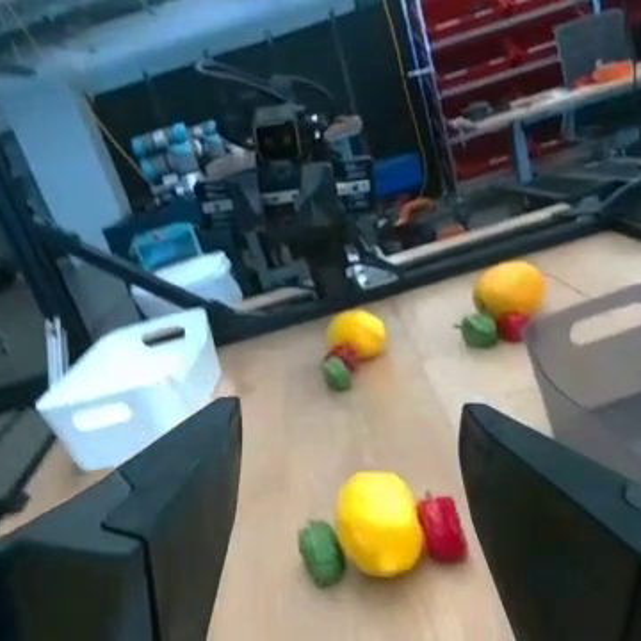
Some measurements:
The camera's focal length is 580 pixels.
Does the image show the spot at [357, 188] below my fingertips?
No.
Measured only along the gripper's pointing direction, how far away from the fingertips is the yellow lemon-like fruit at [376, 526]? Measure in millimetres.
The yellow lemon-like fruit at [376, 526] is 163 millimetres ahead.
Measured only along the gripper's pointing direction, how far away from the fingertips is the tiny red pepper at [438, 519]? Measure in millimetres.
The tiny red pepper at [438, 519] is 177 millimetres ahead.
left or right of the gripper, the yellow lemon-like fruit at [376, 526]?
Right, as far as I can tell.
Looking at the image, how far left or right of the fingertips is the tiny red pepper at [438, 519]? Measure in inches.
For the tiny red pepper at [438, 519]: 2.7 inches to the right.
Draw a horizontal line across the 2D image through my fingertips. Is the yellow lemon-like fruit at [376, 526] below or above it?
The yellow lemon-like fruit at [376, 526] appears below the fingertips in the 2D image.
